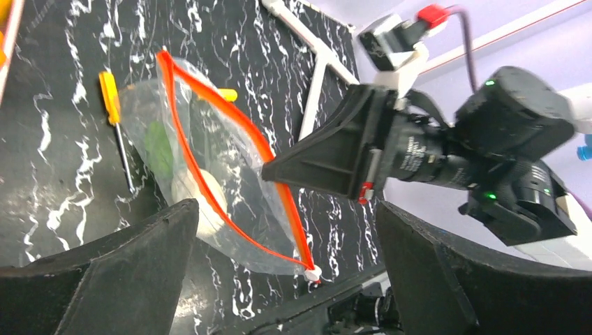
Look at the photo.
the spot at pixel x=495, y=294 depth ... 63 mm
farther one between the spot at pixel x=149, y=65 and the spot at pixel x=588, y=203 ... the spot at pixel x=588, y=203
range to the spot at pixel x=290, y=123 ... 655 mm
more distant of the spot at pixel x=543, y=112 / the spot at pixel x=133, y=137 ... the spot at pixel x=133, y=137
